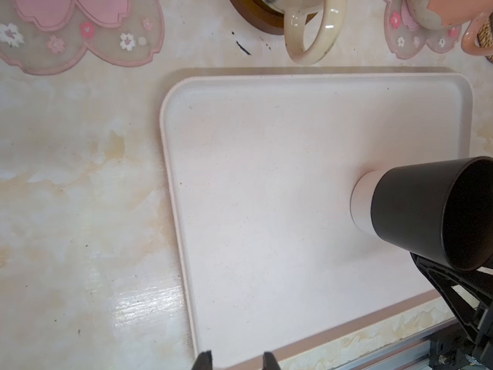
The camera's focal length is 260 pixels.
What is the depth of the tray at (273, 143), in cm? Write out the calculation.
Actual size ~ 27.5 cm
Edge pixels: (314, 75), (323, 342)
Size in the image = sqrt((323 - 314)**2 + (342 - 75)**2) = 267 px
Distance from the camera = focal length * actual size / size in the image = 260 * 27.5 / 267 = 26.8 cm
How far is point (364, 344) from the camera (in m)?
0.338
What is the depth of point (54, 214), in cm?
20.0
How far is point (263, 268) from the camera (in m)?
0.266
